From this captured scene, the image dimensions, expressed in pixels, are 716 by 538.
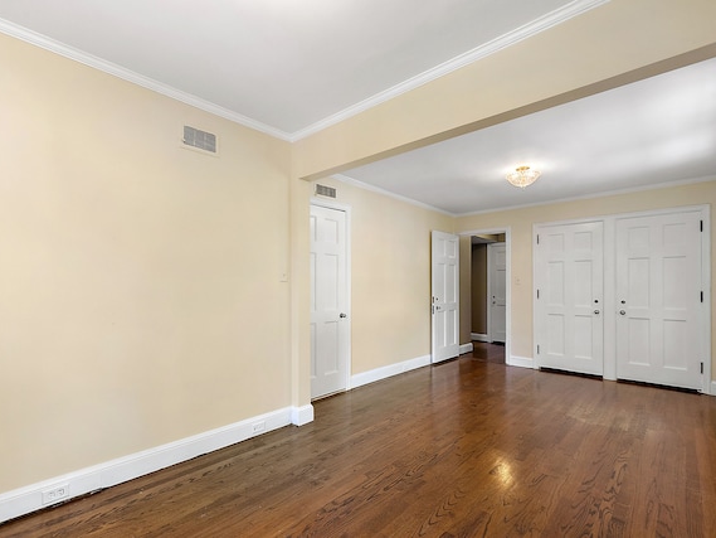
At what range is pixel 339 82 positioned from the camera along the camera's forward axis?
8.24 ft

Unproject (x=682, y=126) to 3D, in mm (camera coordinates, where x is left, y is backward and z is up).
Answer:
(-2755, -3025, 1207)

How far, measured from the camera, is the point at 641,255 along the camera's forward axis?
4.87 m

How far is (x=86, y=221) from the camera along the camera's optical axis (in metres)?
2.23

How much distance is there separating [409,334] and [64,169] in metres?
4.58

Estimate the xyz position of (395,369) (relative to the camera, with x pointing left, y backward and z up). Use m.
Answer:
(-0.55, -5.21, -1.49)

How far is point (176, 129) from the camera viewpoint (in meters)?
2.66

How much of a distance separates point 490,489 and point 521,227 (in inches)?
179

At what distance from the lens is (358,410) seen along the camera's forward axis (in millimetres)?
3772

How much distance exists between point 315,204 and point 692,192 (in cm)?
478

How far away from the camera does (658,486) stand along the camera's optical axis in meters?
2.36

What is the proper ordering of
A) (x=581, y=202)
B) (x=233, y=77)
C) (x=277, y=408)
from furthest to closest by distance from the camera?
(x=581, y=202) → (x=277, y=408) → (x=233, y=77)

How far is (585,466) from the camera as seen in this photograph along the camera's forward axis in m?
2.62

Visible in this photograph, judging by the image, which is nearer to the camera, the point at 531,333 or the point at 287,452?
the point at 287,452

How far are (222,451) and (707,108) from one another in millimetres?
4614

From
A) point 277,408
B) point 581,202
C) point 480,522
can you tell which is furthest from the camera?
point 581,202

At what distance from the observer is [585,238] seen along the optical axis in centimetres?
530

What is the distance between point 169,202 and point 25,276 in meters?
0.95

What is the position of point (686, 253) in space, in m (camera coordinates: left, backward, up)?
(-4.20, -4.56, 0.19)

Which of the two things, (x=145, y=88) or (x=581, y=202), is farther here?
(x=581, y=202)

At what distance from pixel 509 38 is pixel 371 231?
3.08 metres

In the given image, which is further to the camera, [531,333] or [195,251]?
[531,333]

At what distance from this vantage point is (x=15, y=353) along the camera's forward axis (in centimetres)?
199
